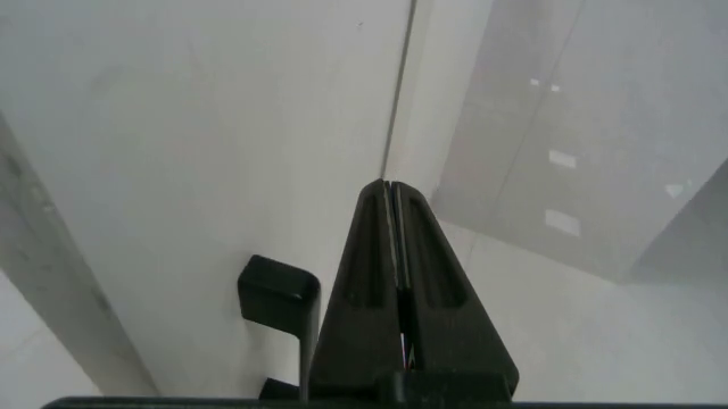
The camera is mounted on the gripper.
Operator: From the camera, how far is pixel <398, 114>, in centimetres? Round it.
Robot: Around 47 centimetres.
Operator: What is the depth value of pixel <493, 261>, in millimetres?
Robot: Pixel <493, 261> sits about 1170 millimetres away.
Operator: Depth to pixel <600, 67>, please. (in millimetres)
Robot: The depth is 827 millimetres.
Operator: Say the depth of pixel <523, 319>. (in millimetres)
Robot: I'd say 1011 millimetres.
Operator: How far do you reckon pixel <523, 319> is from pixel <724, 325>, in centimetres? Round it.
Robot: That's roughly 65 centimetres.
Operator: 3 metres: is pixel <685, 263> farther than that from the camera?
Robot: No.
